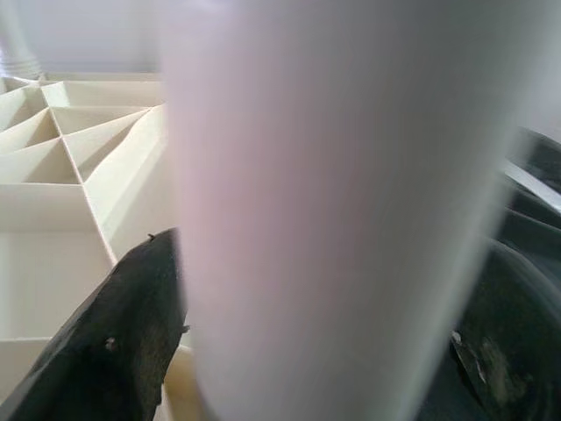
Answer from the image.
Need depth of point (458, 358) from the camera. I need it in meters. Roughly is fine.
Roughly 0.08 m

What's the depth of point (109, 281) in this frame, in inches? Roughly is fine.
Roughly 3 in

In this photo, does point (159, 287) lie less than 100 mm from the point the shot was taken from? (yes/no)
Yes

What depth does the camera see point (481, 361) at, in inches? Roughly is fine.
Roughly 3 in

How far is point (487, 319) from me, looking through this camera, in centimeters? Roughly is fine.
Roughly 7 cm

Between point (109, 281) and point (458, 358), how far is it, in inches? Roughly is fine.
Roughly 3 in

